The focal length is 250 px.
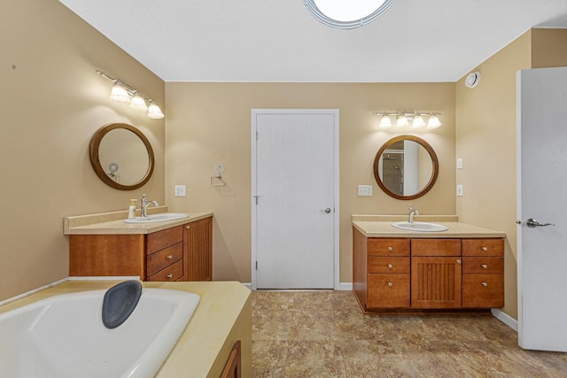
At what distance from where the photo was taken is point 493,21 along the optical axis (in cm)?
181

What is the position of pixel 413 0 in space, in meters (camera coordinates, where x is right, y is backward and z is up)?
(0.82, -1.60, 1.20)

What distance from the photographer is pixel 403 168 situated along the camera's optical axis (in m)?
2.80

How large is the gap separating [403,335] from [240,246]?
1730 millimetres

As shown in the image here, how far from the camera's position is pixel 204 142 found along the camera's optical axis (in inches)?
112

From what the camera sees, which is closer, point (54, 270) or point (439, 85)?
point (54, 270)

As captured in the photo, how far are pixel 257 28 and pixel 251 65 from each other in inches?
23.3

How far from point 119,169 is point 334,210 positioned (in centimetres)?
210

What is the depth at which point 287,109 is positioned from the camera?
2811 mm

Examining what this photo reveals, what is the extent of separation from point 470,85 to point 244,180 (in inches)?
97.0

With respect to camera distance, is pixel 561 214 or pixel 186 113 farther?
pixel 186 113

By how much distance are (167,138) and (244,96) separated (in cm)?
97

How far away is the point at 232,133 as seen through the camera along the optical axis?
2832 millimetres

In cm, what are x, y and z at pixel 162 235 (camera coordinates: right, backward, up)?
(-88, -184, -34)

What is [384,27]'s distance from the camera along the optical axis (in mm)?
1858

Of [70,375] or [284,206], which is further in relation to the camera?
[284,206]

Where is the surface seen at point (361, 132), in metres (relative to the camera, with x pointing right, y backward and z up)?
(0.86, -2.80, 0.63)

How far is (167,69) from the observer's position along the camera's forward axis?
255 cm

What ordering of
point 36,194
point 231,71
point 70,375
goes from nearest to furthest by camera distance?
point 70,375, point 36,194, point 231,71

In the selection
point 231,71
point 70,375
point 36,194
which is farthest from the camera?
point 231,71

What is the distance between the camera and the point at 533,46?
1.89 metres

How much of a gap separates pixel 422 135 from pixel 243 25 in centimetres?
215

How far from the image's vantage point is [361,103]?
2.80 m
